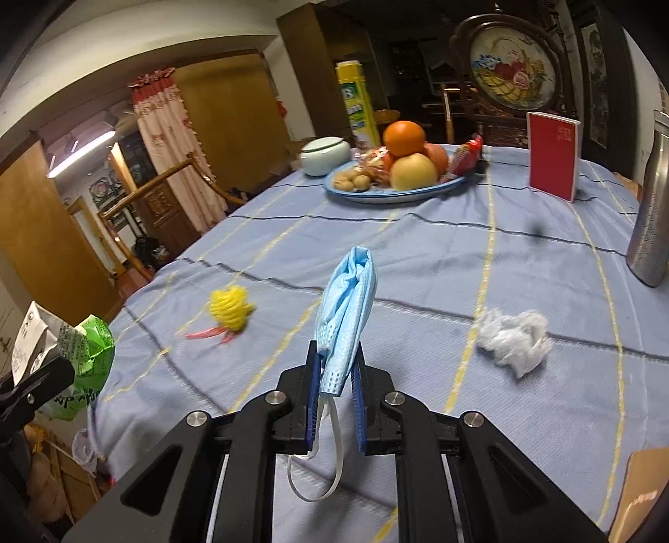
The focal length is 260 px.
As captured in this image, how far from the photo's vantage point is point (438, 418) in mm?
69

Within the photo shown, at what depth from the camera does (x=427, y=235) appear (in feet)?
1.004

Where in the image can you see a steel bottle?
(652, 209)

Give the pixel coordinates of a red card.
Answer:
(552, 154)

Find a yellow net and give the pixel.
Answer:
(229, 308)

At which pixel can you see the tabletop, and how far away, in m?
[439,258], 0.267 m

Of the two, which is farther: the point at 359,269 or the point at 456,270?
the point at 456,270

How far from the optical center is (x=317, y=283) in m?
0.291

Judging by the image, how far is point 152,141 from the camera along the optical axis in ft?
4.015

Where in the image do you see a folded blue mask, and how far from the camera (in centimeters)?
(346, 308), 10.9 centimeters

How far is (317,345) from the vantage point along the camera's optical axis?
0.339 feet

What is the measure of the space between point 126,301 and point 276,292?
1.193 ft

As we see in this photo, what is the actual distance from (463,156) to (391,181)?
134 millimetres

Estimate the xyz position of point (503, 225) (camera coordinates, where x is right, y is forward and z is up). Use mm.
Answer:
(222, 284, 79)

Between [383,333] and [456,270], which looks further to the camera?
[456,270]

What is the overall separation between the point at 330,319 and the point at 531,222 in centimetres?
33.2

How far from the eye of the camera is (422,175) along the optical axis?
0.363 m

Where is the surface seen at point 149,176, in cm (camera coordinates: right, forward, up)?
(-278.0, 284.3, 160.7)

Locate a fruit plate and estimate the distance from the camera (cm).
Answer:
[397,194], 36.9 cm

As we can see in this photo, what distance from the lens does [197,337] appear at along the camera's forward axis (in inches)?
10.75

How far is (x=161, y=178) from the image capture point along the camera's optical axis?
34.78 inches

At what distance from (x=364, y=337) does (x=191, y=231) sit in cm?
114.1

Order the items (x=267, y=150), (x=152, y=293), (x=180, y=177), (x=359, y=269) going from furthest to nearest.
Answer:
(x=267, y=150) > (x=180, y=177) > (x=152, y=293) > (x=359, y=269)
